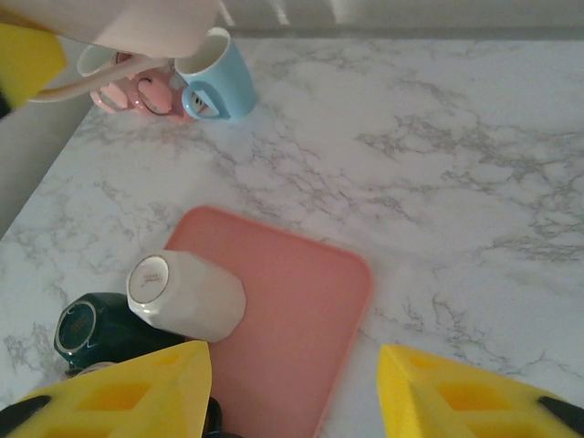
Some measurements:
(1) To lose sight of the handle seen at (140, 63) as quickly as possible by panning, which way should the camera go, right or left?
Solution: Right.
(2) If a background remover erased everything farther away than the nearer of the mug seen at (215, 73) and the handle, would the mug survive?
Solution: No.
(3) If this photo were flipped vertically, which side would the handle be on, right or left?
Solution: Left.
